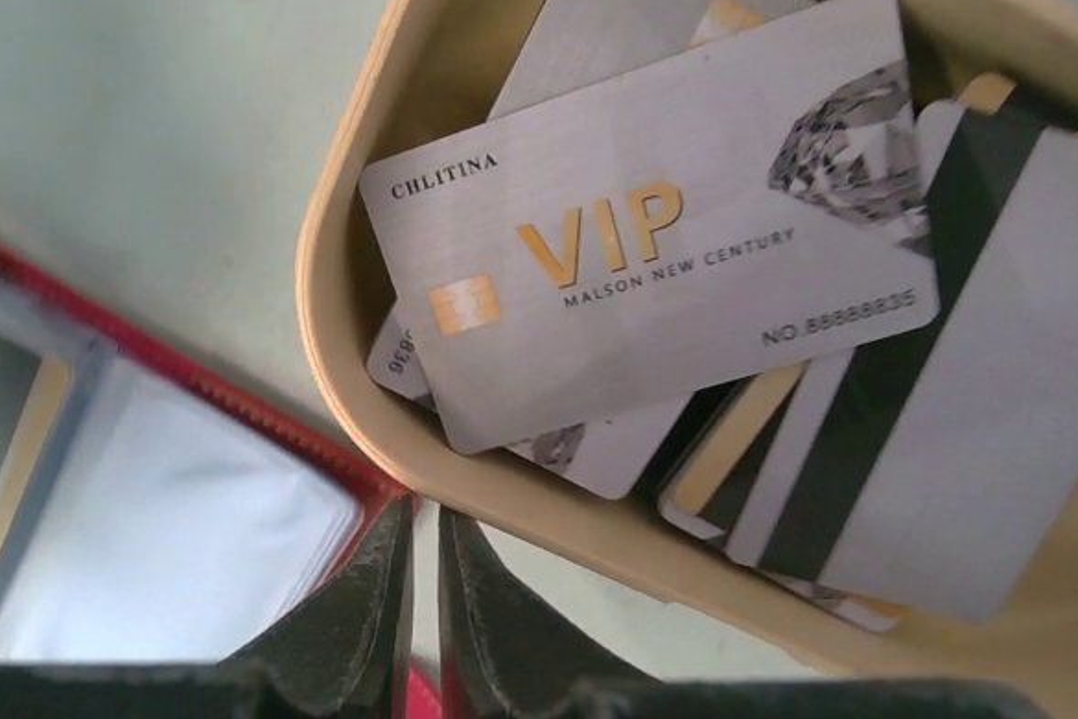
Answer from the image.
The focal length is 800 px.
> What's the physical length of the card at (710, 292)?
0.088 meters.
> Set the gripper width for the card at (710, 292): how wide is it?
0.055 meters.
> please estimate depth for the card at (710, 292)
0.137 meters.
